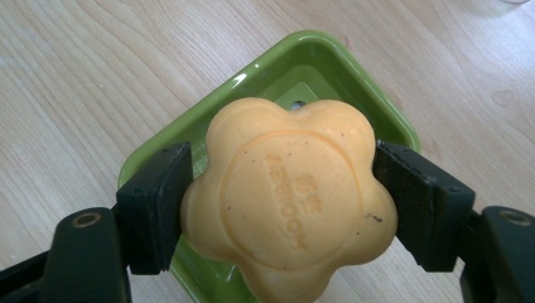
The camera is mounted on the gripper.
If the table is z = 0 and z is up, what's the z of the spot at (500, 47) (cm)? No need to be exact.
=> about 0 cm
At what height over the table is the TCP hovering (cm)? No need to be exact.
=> about 5 cm
